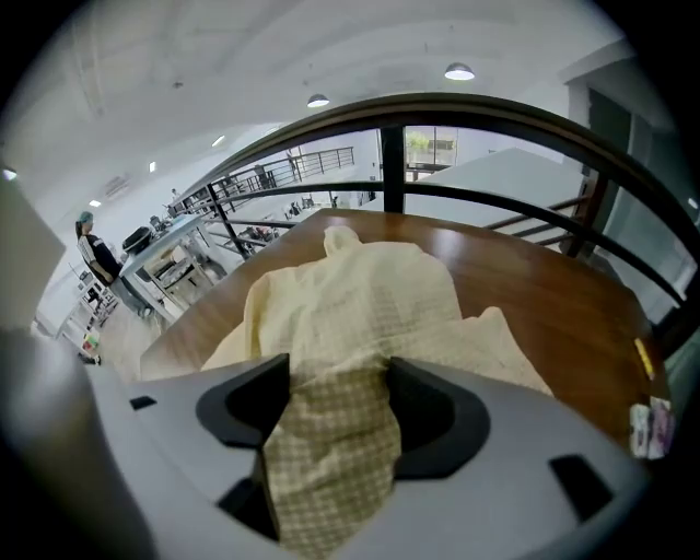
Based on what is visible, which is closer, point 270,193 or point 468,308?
point 468,308

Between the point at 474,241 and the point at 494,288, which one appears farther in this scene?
the point at 474,241

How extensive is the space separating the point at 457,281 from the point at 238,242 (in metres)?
1.603

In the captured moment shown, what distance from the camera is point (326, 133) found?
38.3cm

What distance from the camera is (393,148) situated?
0.331 meters

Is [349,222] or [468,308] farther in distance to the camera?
[349,222]

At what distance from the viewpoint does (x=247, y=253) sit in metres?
1.445

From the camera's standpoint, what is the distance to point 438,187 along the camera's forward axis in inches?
13.37

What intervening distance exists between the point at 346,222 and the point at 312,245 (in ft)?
0.361

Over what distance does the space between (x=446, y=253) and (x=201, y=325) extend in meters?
0.411

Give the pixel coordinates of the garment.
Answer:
[362,291]

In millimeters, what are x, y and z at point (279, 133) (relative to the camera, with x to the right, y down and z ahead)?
(-210, -500, 437)

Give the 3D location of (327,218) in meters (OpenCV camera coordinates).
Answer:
(-0.035, -0.163, 0.421)

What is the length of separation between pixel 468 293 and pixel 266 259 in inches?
13.78

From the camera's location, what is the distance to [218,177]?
80.4cm

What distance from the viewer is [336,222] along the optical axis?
1.287ft

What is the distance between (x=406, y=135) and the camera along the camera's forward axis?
30.7cm

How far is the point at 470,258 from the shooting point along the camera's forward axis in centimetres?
21.6
